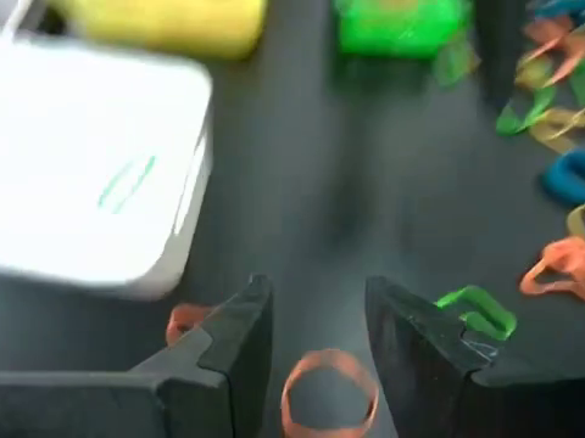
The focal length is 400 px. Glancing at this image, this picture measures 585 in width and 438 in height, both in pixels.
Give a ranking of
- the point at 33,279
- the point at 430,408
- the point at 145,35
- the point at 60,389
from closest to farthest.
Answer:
the point at 60,389 → the point at 430,408 → the point at 33,279 → the point at 145,35

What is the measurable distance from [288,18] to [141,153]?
0.202 metres

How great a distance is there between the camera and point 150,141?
321 mm

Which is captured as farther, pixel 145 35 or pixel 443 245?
pixel 145 35

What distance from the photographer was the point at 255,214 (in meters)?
0.309

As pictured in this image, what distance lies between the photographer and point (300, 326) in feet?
0.910

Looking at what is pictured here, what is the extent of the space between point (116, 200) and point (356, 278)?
0.191m

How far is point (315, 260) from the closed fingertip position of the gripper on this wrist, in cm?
18.8

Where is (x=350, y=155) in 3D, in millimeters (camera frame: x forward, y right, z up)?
(335, 48, 54)

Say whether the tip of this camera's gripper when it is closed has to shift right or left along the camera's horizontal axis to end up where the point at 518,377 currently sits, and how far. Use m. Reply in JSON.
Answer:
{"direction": "right", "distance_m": 0.025}

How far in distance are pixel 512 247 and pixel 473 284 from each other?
0.155 ft

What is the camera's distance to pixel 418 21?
0.339 meters

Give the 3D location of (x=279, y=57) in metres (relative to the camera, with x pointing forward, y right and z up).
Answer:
(0.372, -0.012, 0.152)

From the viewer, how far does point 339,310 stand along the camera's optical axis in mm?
283

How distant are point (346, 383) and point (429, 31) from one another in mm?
302

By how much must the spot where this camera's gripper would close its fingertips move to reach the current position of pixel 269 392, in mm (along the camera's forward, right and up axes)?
(150, -23, -95)

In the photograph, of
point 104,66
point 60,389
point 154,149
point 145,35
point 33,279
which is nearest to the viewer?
point 60,389

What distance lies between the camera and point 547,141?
35.2 centimetres

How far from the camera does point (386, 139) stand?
0.343 metres

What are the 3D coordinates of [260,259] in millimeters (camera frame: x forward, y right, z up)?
(295, -24, -30)

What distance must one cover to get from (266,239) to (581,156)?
10.93 inches

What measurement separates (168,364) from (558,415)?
5.0cm

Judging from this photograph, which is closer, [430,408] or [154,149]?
[430,408]

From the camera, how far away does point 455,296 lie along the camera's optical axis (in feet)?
0.954

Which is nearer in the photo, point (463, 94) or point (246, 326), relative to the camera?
point (246, 326)

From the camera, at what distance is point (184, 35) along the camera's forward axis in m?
0.355

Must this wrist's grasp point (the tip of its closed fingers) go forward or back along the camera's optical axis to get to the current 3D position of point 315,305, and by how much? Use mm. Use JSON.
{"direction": "forward", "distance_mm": 174}
